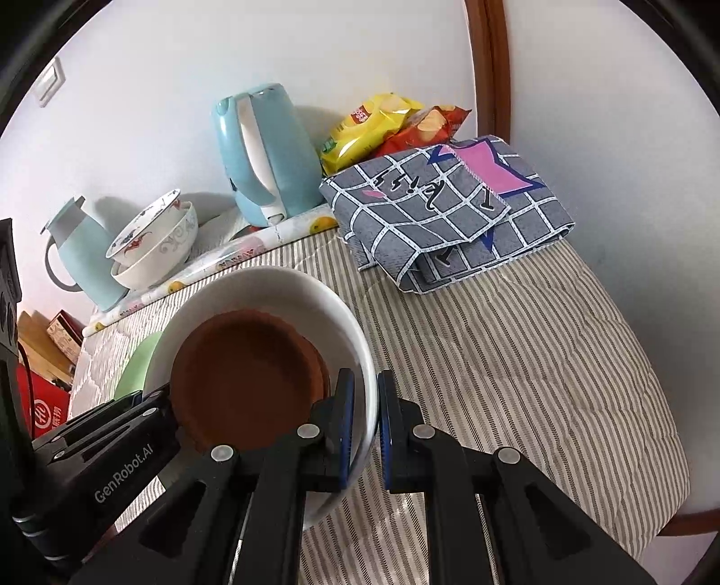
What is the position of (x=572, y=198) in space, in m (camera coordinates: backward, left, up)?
(-0.344, -0.349, 0.183)

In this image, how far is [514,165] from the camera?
28.6cm

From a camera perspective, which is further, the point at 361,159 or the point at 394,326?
the point at 361,159

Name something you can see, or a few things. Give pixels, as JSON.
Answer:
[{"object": "wall switch", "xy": [50, 83]}]

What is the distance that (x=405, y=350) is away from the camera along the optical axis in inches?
9.49

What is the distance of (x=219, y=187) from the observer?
0.442m

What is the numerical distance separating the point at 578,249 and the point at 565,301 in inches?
9.38

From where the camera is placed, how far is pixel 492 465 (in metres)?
0.064

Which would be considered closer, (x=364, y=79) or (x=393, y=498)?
(x=393, y=498)

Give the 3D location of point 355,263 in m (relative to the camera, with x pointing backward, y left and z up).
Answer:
(-0.314, 0.012, 0.049)

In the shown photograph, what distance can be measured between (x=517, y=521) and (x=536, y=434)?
0.573ft

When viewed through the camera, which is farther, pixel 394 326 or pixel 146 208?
pixel 146 208

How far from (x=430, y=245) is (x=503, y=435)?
0.172 metres

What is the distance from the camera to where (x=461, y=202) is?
0.950 feet

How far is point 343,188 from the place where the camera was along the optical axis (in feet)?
0.961

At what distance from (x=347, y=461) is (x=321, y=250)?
29.5 centimetres

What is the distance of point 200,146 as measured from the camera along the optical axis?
14.54 inches

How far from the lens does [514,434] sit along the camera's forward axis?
7.02 inches
